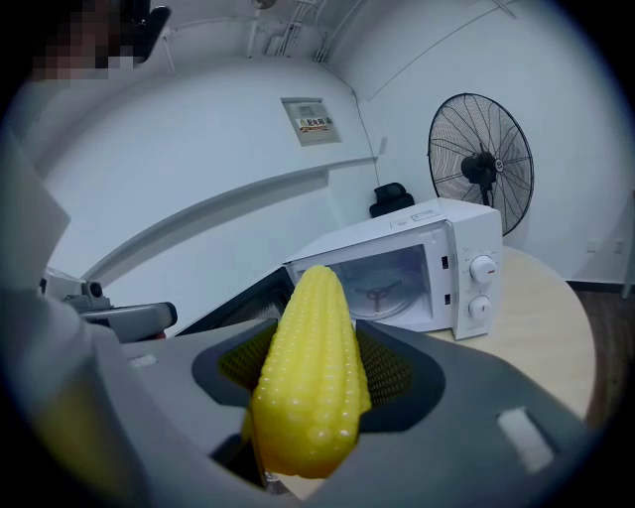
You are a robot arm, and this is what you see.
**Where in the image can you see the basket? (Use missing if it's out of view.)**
missing

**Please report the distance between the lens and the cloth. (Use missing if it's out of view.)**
missing

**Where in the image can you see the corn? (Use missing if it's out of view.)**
(310, 377)

